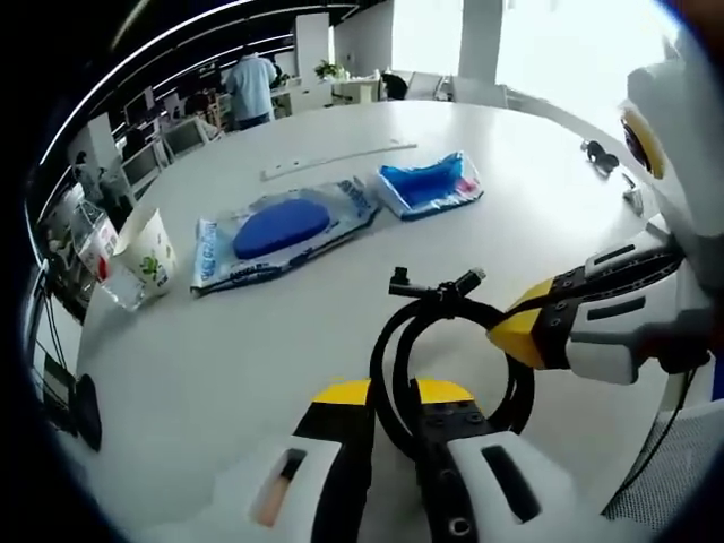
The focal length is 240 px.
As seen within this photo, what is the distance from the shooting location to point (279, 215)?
9.67 inches

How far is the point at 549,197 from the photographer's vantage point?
317 mm

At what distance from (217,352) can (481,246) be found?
26.7 centimetres

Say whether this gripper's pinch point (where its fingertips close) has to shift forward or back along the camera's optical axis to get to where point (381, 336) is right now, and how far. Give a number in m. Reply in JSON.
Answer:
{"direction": "forward", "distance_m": 0.021}

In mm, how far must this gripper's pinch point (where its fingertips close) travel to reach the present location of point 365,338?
47

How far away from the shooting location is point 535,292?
120 millimetres

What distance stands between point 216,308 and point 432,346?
193mm

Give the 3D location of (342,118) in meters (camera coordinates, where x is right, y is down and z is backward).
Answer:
(-0.127, -0.485, -0.599)

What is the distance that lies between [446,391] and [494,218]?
24.0cm

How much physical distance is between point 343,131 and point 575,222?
1.708 feet

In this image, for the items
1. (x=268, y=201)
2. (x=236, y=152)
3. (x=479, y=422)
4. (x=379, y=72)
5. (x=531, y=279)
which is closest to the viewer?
(x=479, y=422)

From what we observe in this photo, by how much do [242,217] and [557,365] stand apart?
324mm

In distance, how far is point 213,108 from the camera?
4.465ft

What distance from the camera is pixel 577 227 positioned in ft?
0.876

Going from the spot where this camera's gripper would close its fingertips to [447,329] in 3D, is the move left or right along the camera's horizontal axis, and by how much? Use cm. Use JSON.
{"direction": "right", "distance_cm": 5.0}

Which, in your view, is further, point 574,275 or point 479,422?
point 574,275

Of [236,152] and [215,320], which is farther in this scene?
[236,152]

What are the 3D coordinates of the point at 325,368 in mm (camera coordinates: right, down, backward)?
(-41, 62, -154)

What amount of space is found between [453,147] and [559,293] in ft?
1.391

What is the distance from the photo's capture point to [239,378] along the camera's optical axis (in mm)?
144

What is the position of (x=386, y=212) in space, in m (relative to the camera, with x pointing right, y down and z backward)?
(0.002, -0.076, -0.266)

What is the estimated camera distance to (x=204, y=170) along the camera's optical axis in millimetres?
424

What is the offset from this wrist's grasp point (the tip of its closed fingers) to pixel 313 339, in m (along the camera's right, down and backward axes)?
(-0.049, -0.005, -0.044)

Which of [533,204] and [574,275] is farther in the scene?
[533,204]

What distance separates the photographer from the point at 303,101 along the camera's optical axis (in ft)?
7.164

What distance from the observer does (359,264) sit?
0.216 meters

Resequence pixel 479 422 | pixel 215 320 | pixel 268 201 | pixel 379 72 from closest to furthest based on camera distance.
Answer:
1. pixel 479 422
2. pixel 215 320
3. pixel 268 201
4. pixel 379 72
